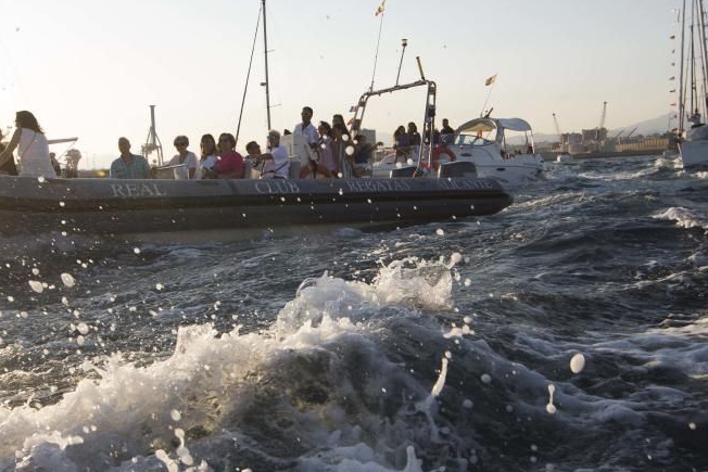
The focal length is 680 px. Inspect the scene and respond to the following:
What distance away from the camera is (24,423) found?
269 centimetres

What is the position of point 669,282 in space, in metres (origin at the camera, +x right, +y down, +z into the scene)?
(2.52, 0.38, 5.46)

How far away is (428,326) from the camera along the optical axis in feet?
12.7

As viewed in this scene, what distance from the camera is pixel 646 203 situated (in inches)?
432

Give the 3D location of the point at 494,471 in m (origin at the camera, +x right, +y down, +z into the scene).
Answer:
(0.52, 0.88, 2.51)

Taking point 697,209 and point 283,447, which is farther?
point 697,209

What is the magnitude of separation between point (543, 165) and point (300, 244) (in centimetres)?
1536

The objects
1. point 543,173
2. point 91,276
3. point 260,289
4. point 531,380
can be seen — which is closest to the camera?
point 531,380

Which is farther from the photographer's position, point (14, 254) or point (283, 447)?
point (14, 254)

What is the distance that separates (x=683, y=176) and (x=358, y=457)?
2216cm

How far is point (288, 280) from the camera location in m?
6.19

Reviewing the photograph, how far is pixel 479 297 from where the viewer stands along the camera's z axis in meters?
5.08

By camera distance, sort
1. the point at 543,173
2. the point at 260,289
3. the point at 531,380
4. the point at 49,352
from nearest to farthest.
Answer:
the point at 531,380 → the point at 49,352 → the point at 260,289 → the point at 543,173

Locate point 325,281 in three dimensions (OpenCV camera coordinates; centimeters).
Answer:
(-18, 29, 434)

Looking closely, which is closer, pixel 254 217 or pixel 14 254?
pixel 14 254

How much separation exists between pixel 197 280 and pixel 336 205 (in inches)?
147

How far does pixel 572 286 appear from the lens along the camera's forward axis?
5.49 meters

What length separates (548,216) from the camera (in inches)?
409

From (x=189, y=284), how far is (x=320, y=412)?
3.73 metres

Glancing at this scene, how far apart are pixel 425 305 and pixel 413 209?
6.31 m

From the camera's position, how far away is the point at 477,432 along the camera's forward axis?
2800mm

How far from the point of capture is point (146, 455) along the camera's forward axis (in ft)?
8.34

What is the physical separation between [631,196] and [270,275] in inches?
314
